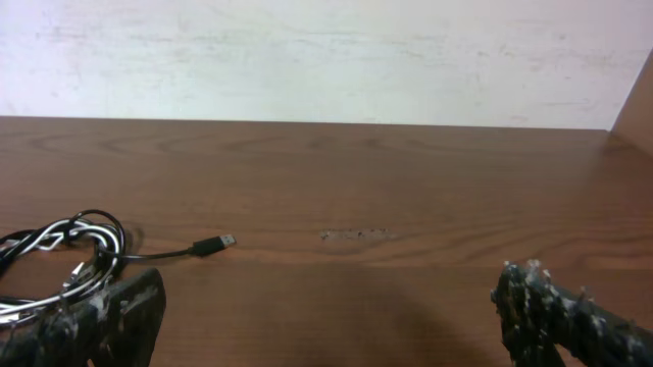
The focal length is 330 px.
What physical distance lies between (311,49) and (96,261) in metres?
0.420

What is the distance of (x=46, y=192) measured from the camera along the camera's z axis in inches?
16.00

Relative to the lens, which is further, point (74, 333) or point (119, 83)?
point (119, 83)

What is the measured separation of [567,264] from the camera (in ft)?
1.075

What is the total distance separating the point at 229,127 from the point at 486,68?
45.6 cm

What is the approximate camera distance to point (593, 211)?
40.2 cm

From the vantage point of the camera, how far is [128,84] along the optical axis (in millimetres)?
566

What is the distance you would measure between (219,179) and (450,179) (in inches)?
12.28

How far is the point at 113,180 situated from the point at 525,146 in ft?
2.061

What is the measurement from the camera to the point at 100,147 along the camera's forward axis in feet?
1.661

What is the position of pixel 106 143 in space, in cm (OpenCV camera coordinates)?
(-34.1, -6.1, 51.7)

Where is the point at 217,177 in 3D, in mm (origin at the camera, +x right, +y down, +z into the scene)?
(-141, -5, 444)

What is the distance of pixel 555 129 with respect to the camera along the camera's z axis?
614 mm

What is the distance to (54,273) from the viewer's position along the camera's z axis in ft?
0.988

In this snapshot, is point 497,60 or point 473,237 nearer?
point 473,237

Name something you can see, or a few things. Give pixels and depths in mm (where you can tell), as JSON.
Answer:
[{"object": "cables", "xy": [61, 254]}, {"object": "plug", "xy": [212, 245], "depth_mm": 330}, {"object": "small scuff", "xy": [351, 237], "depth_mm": 353}]

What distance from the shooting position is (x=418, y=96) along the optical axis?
0.591m
